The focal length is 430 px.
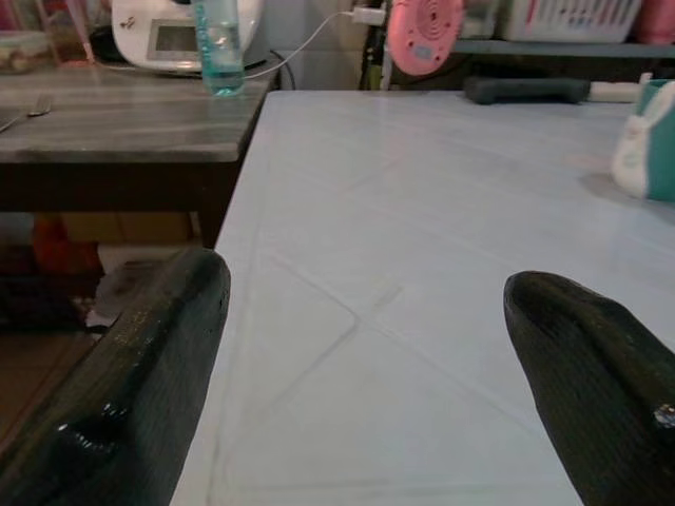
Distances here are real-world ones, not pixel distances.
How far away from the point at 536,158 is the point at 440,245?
0.781 ft

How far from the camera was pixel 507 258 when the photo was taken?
0.964 ft

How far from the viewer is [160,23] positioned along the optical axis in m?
0.769

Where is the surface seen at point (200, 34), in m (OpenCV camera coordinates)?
(-0.209, -0.326, 0.630)

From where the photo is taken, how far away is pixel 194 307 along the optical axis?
7.6 cm

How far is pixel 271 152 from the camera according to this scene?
472mm

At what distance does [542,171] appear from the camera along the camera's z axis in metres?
0.438

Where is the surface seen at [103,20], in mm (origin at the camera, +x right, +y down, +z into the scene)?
(-481, -473, 858)

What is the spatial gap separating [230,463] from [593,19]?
0.870 meters

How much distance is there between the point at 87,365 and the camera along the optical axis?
0.061 metres

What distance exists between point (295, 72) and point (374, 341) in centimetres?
93.6

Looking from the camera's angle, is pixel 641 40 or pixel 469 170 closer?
pixel 469 170

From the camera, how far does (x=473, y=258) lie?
0.293 meters

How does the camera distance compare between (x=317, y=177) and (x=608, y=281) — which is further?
(x=317, y=177)

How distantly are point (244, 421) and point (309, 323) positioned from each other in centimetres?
6.7

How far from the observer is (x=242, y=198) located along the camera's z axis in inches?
14.70

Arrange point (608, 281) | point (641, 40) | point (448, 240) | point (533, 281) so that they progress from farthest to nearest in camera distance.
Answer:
point (641, 40), point (448, 240), point (608, 281), point (533, 281)

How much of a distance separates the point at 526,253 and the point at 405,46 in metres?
0.482

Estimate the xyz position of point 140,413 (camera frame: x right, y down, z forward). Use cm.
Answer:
(-2.8, 2.2, 5.9)

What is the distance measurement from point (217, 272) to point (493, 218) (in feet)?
0.975

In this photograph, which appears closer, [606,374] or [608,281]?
[606,374]

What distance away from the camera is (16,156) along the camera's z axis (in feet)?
1.518

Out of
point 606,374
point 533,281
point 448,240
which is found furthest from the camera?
point 448,240
